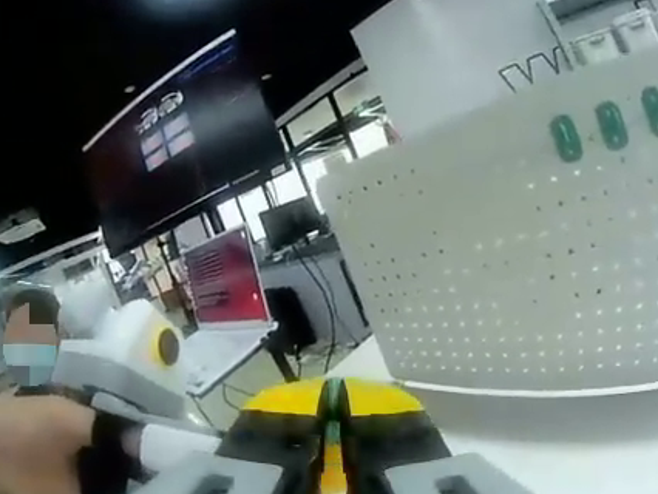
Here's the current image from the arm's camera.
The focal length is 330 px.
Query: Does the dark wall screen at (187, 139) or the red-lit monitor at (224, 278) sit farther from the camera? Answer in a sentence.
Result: Of the dark wall screen at (187, 139) and the red-lit monitor at (224, 278), the one farther from the camera is the red-lit monitor.
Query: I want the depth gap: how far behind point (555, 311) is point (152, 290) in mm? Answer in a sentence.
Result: How much farther point (152, 290) is than point (555, 311) from the camera: 3981 millimeters.
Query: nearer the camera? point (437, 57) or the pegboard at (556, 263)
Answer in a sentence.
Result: Of point (437, 57) and the pegboard at (556, 263), the camera is closer to the pegboard at (556, 263).
